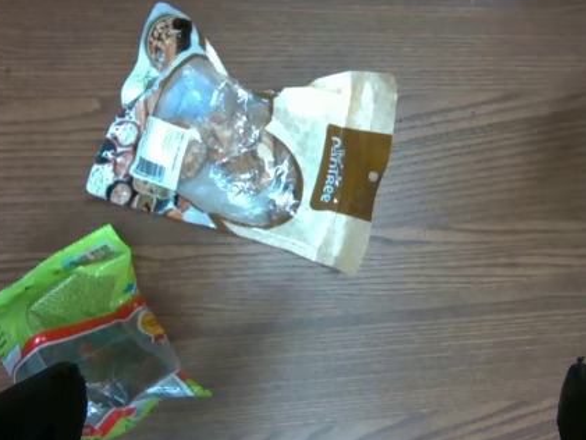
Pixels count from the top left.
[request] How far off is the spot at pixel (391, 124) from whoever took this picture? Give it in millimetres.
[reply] Close to 383 millimetres.
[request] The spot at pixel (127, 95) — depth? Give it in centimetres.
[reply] That's 35 centimetres.
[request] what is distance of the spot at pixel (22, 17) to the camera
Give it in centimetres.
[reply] About 38 centimetres.
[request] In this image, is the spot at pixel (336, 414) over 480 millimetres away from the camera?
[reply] No
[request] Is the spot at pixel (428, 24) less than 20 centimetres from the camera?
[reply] No
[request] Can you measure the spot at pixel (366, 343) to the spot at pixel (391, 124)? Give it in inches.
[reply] They're about 7 inches apart.
